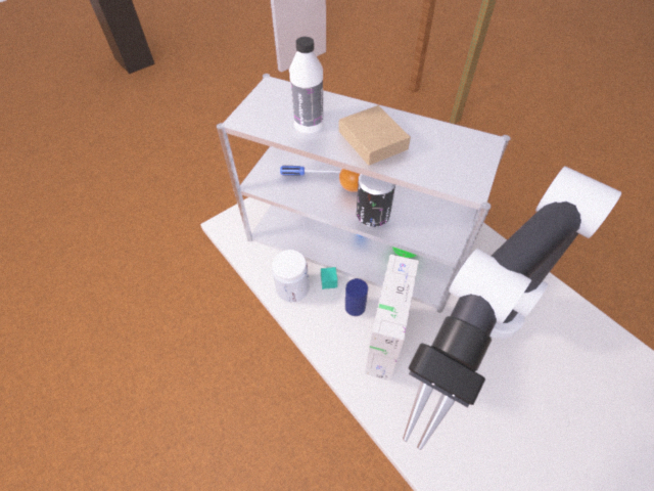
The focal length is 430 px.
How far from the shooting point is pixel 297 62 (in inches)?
28.12

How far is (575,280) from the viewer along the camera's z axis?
2113 millimetres

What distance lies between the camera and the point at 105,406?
177.7cm

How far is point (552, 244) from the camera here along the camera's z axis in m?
0.636

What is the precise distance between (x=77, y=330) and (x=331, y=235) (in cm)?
151.4

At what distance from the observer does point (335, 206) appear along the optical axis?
0.942 meters

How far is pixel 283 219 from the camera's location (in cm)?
115.2

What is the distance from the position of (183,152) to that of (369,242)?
1.964 metres

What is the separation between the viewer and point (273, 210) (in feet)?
3.843

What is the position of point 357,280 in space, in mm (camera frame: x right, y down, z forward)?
(67, 79, 949)

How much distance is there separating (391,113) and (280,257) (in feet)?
1.276

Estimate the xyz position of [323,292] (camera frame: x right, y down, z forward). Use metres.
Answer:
(-0.009, 0.113, 1.035)

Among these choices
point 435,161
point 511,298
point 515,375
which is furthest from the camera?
point 515,375

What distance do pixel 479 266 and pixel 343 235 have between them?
1.732 feet

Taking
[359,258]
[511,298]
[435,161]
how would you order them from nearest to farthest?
[511,298]
[435,161]
[359,258]

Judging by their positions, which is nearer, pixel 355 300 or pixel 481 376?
pixel 481 376

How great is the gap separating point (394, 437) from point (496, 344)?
1.022 feet

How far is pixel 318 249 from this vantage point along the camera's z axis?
1.093m

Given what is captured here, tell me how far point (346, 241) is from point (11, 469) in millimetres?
1629

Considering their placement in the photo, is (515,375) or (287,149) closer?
(287,149)

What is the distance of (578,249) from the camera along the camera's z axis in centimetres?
222.5

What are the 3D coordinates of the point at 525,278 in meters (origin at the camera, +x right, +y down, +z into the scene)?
(0.288, 0.048, 0.618)
